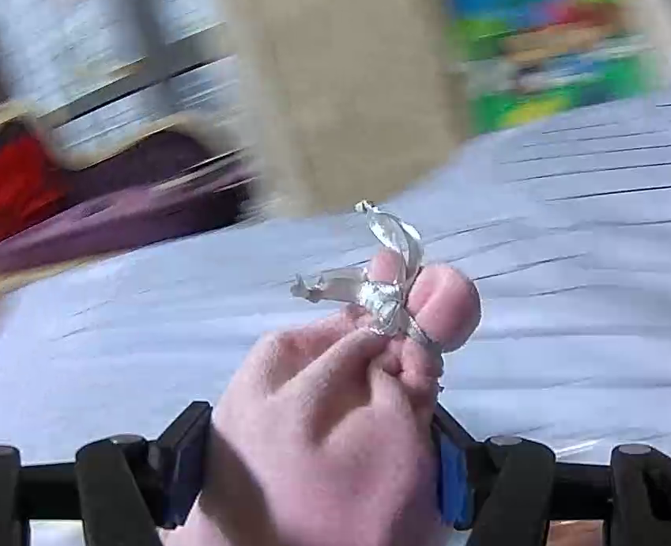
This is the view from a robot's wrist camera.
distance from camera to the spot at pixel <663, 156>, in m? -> 0.497
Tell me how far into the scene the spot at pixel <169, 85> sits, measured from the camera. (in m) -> 2.196
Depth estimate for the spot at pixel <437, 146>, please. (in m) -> 0.862
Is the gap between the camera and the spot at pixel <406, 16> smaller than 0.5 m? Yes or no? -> no
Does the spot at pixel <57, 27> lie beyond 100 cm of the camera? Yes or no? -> yes
